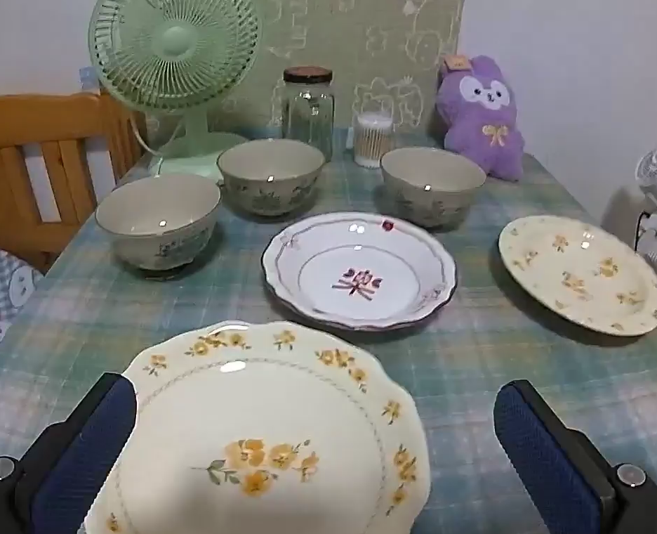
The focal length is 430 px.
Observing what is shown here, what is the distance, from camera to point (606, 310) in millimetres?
384

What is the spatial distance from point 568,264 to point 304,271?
0.306 m

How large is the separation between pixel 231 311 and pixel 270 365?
88 mm

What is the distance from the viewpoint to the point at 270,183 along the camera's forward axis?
1.454 feet

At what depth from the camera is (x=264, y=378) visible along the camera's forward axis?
304 millimetres

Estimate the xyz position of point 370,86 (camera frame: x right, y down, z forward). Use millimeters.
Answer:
(75, -314, 704)

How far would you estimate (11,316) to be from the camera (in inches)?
26.47

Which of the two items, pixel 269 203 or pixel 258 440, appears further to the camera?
pixel 269 203

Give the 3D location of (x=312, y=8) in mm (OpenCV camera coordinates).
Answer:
(-23, -425, 620)

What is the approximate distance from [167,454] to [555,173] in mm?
862

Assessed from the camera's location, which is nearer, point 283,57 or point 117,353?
point 117,353

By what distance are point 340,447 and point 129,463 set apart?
5.44 inches

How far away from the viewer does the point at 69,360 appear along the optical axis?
314 mm

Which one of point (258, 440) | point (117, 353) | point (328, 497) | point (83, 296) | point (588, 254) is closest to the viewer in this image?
point (328, 497)

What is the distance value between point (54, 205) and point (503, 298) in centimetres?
87.9

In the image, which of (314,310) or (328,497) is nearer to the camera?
(328,497)

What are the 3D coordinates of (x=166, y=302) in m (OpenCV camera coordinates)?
(-0.151, 0.034, 0.383)

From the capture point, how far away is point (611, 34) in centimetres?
62.0

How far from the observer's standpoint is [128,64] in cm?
43.6

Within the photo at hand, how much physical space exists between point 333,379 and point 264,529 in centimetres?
11.7

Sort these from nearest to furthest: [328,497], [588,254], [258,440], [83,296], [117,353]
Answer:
[328,497] < [258,440] < [117,353] < [83,296] < [588,254]

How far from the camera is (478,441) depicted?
10.99 inches

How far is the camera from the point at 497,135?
2.006ft
